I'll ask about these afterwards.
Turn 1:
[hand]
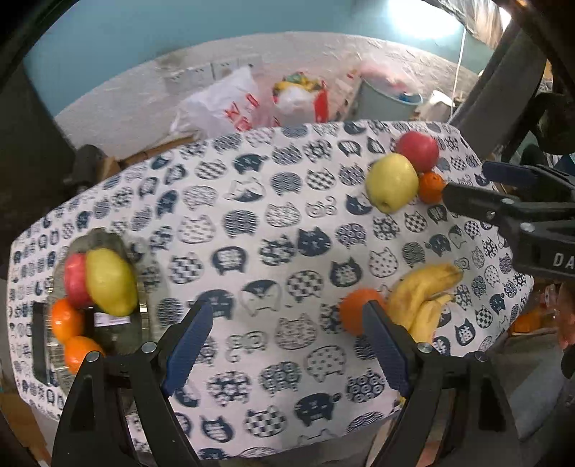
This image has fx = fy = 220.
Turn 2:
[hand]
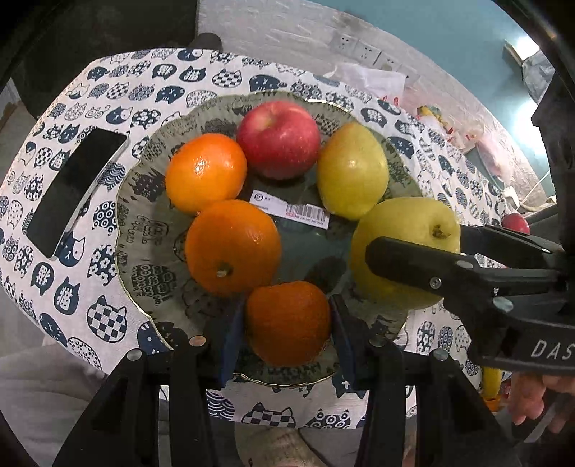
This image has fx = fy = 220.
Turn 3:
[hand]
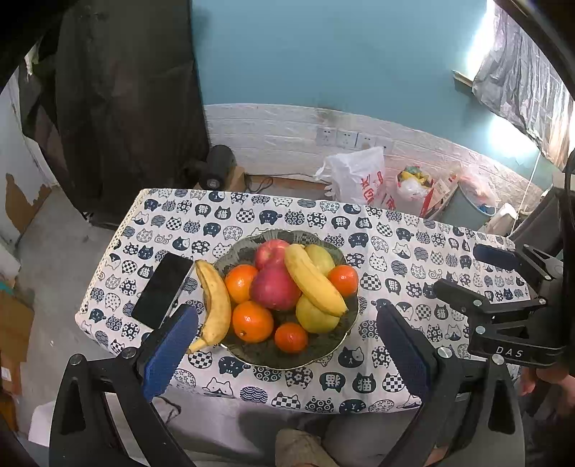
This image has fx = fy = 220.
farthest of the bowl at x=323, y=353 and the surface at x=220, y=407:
surface at x=220, y=407
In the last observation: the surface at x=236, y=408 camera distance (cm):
64
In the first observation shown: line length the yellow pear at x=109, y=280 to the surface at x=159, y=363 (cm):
17
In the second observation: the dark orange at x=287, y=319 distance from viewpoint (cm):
9
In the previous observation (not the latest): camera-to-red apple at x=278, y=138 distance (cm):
15
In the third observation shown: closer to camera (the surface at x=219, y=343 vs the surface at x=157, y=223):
surface at x=219, y=343
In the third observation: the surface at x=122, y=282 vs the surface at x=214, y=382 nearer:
surface at x=214, y=382
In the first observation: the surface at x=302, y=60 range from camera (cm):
58
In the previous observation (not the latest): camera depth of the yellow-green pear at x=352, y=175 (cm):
15
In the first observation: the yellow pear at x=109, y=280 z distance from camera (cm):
17
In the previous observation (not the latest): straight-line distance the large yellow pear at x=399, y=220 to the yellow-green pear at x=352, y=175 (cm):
7
